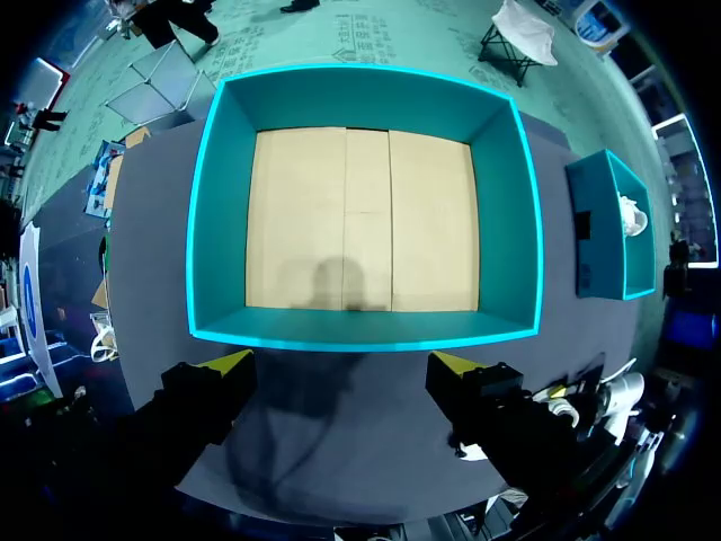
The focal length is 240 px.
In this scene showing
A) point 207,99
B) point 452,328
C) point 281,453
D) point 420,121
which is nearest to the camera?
point 452,328

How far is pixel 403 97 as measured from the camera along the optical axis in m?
0.243

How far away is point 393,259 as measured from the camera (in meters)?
0.330

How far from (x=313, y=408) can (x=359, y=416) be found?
7.7cm

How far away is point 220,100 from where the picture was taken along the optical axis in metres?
0.189

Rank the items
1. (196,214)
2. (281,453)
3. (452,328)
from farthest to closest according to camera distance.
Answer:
1. (281,453)
2. (452,328)
3. (196,214)

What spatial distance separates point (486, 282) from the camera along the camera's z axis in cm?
31.7

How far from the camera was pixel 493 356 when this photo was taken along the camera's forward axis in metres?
0.347

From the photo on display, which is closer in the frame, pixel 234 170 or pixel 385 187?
pixel 234 170

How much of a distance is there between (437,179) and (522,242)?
0.162 metres

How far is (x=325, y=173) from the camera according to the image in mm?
324

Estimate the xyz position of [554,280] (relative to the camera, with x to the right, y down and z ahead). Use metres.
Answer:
(0.408, 0.021, 0.351)

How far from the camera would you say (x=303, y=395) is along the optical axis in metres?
0.336

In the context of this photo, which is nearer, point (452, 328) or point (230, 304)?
point (452, 328)

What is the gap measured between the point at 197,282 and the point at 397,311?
0.254 meters

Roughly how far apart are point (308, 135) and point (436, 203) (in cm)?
22.1

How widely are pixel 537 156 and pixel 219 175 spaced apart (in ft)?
1.872

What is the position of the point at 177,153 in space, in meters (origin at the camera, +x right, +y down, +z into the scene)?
(-0.330, -0.219, 0.321)

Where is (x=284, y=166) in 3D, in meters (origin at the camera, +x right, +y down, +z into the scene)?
(-0.101, -0.154, 0.322)

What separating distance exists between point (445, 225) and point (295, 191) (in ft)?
0.740

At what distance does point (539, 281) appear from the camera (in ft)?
0.669

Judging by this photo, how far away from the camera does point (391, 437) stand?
0.343 meters

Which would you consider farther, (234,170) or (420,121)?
(420,121)
